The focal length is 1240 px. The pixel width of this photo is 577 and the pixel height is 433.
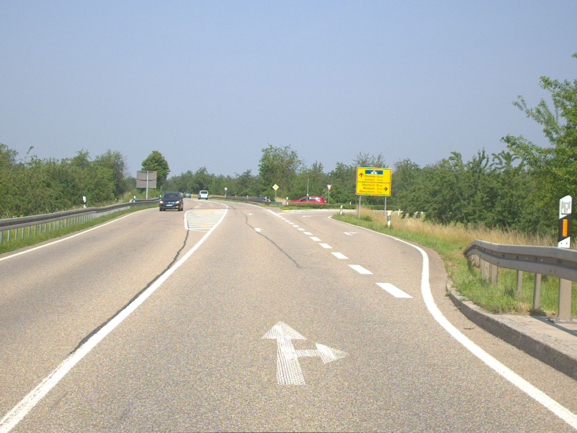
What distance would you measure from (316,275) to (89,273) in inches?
159

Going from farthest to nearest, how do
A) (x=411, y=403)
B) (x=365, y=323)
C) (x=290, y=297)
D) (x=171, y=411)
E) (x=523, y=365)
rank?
(x=290, y=297)
(x=365, y=323)
(x=523, y=365)
(x=411, y=403)
(x=171, y=411)

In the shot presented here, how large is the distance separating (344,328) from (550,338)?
277 cm

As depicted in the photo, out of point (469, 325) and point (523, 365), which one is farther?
point (469, 325)

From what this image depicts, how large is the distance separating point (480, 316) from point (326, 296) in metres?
3.08

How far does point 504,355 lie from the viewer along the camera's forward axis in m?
11.6

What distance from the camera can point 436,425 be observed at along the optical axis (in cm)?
806

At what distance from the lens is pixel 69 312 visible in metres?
14.9

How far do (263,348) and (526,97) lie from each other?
74.8 ft

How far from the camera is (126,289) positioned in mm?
18005

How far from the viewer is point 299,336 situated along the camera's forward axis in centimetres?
1275

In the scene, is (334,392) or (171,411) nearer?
(171,411)

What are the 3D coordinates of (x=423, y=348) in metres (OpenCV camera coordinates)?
(1.31, 1.27, 12.01)

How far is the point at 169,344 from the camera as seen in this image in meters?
11.8

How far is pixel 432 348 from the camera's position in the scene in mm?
11999

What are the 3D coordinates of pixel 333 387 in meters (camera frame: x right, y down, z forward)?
(0.35, 1.30, 9.49)

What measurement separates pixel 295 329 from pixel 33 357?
11.6 feet

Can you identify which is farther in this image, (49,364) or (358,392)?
(49,364)

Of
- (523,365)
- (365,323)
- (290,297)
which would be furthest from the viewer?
(290,297)

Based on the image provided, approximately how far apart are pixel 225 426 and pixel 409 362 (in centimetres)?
344

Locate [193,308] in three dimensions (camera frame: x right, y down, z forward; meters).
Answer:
(-1.19, 1.14, 15.41)

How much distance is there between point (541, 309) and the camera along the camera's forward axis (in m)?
13.9

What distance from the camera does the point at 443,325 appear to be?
562 inches
